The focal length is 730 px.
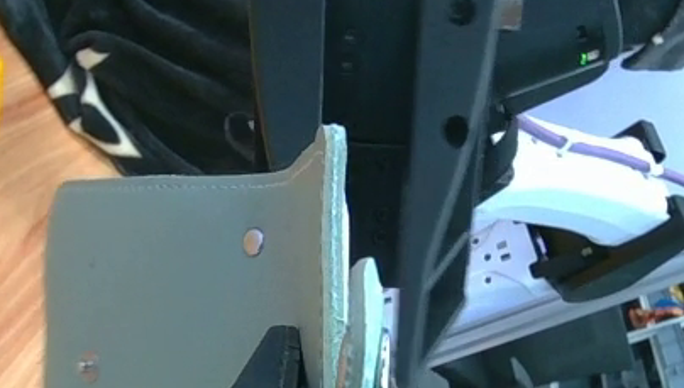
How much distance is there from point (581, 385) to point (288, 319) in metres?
5.41

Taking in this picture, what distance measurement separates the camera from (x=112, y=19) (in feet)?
2.21

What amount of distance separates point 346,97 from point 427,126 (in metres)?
0.03

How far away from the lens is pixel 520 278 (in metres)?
0.59

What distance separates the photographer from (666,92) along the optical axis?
2.639ft

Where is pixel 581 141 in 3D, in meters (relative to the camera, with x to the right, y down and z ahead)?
(0.146, -0.031, 0.452)

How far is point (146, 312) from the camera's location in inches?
6.86

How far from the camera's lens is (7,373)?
20.15 inches

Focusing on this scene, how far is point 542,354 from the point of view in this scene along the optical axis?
8.575 ft

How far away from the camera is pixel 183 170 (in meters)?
0.73

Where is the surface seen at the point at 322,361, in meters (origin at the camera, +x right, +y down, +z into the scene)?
(-0.003, 0.027, 0.116)

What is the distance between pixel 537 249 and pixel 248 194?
443mm

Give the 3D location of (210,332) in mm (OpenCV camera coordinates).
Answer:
(-30, 32, 163)

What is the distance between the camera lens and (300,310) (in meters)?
0.14

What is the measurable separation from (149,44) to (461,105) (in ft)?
1.73

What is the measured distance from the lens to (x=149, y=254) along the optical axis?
0.589ft

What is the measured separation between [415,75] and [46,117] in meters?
0.53

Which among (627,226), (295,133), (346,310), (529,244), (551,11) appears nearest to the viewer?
(346,310)

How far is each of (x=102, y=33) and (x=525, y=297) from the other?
615 millimetres

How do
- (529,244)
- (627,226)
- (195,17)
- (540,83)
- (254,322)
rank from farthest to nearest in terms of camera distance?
(195,17) → (529,244) → (627,226) → (540,83) → (254,322)

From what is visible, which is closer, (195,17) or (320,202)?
(320,202)

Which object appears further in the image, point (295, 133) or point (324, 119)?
point (324, 119)

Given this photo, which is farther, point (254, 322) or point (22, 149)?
point (22, 149)
